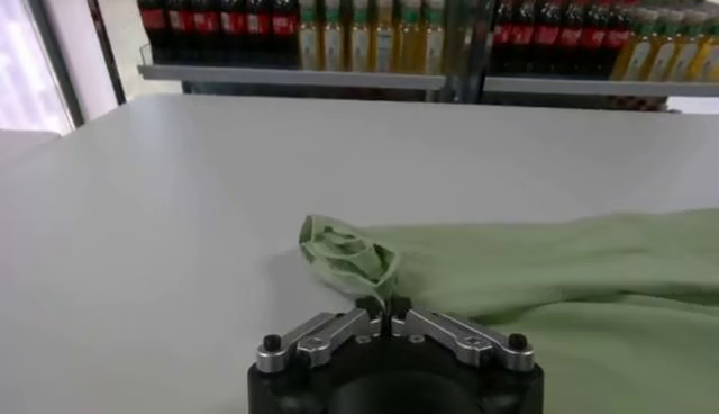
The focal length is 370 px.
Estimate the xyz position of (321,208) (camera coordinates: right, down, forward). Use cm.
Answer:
(-3.4, -0.4, 33.5)

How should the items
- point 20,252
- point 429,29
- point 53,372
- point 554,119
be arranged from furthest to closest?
point 429,29 → point 554,119 → point 20,252 → point 53,372

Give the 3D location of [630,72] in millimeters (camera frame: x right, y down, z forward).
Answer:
(835, -432, 1131)

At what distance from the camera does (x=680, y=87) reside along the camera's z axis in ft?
3.710

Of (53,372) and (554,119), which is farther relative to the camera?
(554,119)

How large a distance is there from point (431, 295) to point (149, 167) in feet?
1.036

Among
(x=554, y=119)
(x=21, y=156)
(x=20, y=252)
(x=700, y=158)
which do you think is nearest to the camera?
(x=20, y=252)

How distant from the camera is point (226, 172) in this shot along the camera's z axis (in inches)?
15.09

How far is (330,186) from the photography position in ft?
1.209

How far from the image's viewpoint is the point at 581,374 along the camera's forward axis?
0.671 ft

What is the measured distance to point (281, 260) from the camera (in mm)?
274

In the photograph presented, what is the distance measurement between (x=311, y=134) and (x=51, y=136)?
0.307 metres

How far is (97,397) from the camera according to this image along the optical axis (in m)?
0.183

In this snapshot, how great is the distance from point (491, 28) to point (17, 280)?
1.058 m

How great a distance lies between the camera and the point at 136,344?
0.686 ft

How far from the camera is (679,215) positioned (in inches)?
13.27

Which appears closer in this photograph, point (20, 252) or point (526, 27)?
point (20, 252)

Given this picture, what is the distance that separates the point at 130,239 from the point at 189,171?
0.114 meters

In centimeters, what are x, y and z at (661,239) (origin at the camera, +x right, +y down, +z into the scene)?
(25.1, 2.2, 30.6)

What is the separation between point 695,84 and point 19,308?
5.248 ft

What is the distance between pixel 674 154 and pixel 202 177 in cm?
58.0

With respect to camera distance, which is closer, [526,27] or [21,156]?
[21,156]

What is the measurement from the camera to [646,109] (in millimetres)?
1332
